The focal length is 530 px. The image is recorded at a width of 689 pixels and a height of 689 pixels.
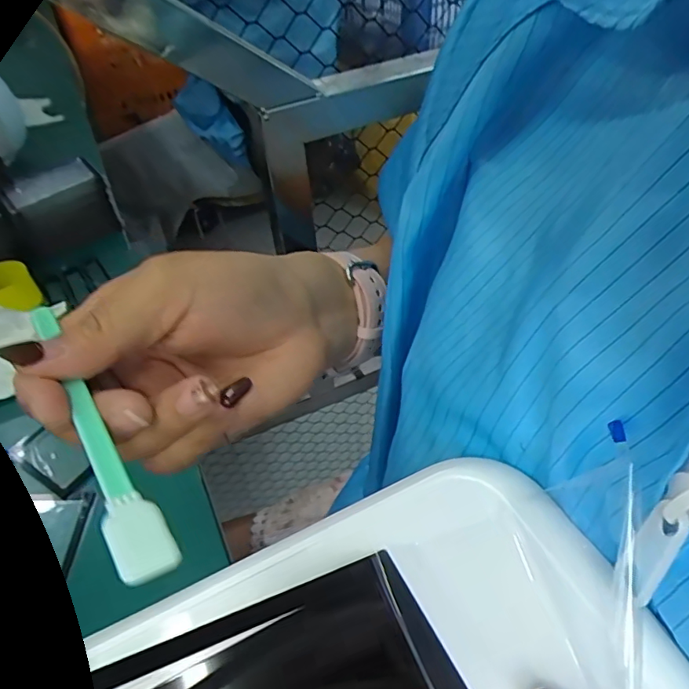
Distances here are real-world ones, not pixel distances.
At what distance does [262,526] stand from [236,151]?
0.793 m

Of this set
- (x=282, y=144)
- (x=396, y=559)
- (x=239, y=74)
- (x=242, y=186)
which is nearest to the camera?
(x=396, y=559)

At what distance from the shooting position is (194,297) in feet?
0.619

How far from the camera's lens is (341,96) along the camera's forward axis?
31.3 centimetres

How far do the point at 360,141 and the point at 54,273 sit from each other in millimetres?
306

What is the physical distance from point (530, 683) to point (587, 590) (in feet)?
0.091

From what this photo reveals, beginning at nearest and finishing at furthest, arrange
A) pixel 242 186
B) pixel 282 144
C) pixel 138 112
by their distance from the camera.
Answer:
pixel 282 144, pixel 242 186, pixel 138 112

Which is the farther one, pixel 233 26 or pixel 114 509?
pixel 233 26

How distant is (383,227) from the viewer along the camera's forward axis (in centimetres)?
43.0

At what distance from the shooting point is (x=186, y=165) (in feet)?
3.590

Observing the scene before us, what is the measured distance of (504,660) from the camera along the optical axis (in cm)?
12.0

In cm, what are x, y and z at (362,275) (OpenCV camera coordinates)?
(0.9, -3.3, 25.7)

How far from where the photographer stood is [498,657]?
0.121 meters

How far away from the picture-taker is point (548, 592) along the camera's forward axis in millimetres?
131

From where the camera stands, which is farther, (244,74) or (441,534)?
(244,74)

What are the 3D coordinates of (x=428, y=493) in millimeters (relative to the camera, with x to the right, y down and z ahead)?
(23, 42, 149)

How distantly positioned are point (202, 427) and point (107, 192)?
0.407m

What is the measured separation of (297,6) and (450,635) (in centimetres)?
31.0

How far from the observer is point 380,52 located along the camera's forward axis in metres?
0.332

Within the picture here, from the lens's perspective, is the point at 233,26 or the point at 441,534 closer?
the point at 441,534

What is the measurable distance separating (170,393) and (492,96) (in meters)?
0.142

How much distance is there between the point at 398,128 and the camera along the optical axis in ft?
1.222

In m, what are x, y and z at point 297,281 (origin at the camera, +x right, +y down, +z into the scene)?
(-0.020, -0.026, 0.220)
